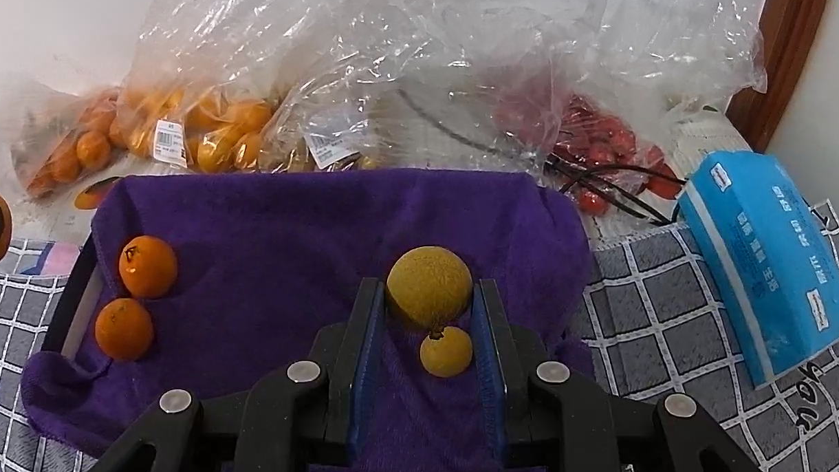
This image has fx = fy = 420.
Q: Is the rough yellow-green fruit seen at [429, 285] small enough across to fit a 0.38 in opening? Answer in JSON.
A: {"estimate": false}
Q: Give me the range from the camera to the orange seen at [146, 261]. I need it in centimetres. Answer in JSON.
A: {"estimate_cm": 22.7}
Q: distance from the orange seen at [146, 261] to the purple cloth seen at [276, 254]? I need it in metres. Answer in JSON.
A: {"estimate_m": 0.091}
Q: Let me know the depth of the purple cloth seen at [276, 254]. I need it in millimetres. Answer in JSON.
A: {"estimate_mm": 270}
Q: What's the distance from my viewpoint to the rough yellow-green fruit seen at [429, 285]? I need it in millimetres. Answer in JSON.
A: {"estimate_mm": 112}
